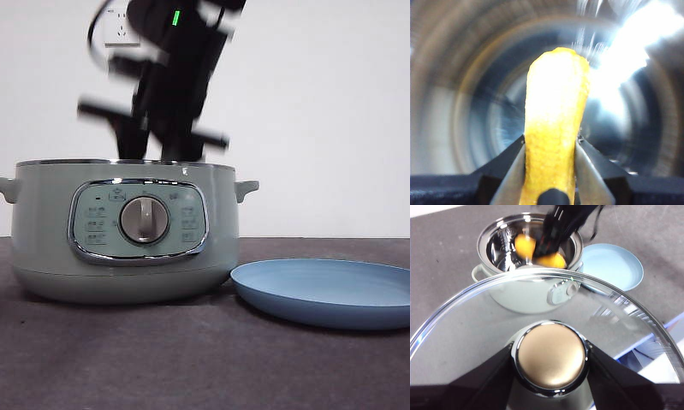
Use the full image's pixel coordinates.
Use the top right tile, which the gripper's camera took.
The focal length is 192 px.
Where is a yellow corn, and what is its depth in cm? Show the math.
Position in the image: (553, 128)
Edges: (524, 125), (578, 128)
Size in pixels = sqrt((578 - 524)^2 + (128 - 125)^2) = 54 px
Actual size ≈ 3.2 cm
Depth = focal length * actual size / size in pixels = 192 * 3.2 / 54 = 11.4 cm
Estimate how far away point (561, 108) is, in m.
0.11
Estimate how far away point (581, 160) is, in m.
0.10
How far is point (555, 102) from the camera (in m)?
0.11
